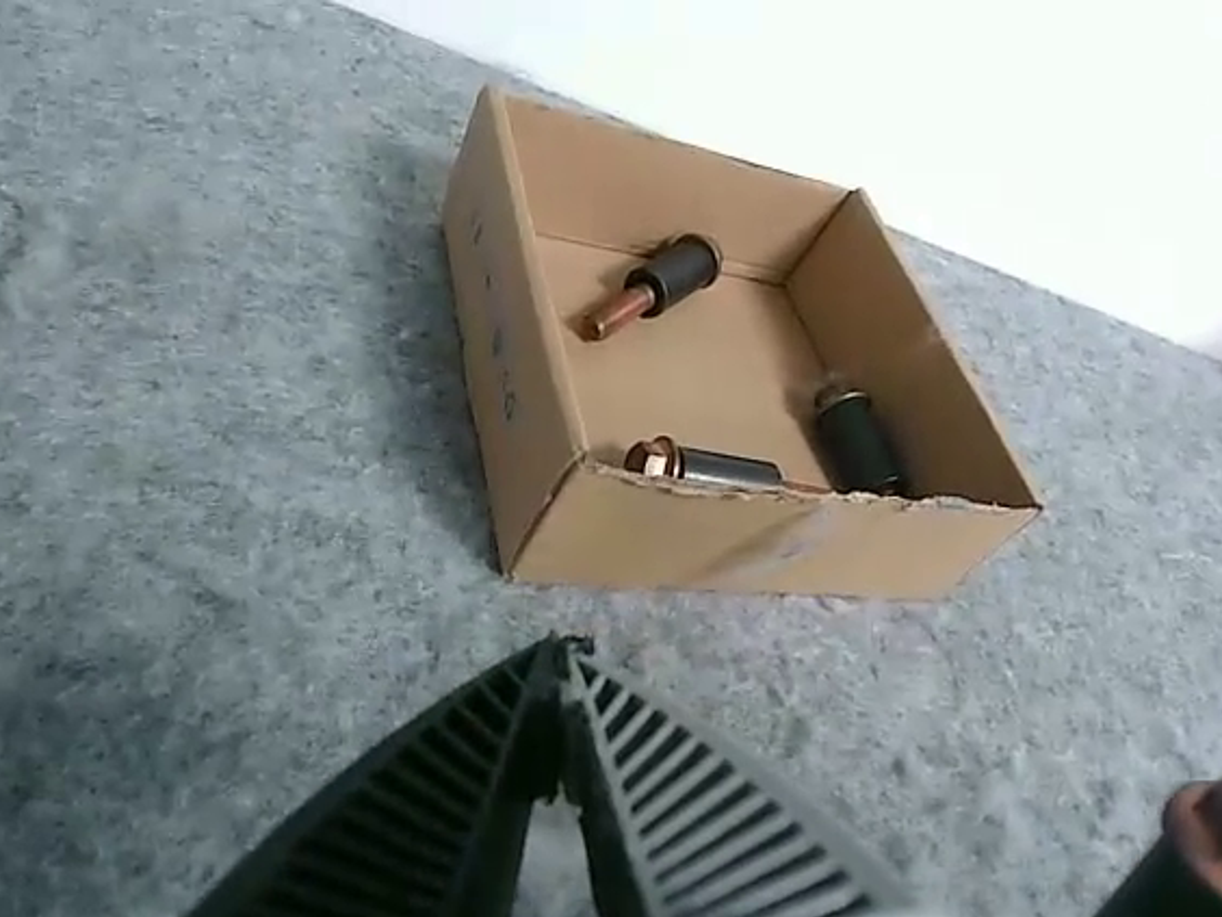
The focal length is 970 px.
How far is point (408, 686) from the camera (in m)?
0.220
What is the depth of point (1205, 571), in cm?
39.6
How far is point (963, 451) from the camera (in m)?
0.305
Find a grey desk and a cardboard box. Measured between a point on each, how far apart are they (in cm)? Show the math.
Grey desk: pixel (146, 499), depth ≈ 22.2 cm
Cardboard box: pixel (495, 350), depth ≈ 26.6 cm
Gap across the image ≈ 8.4 cm
Depth gap = 26.6 − 22.2 = 4.4 cm
Total distance = √(gap across the image² + depth gap²) = √(8.4² + 4.4²) = 9.5 cm
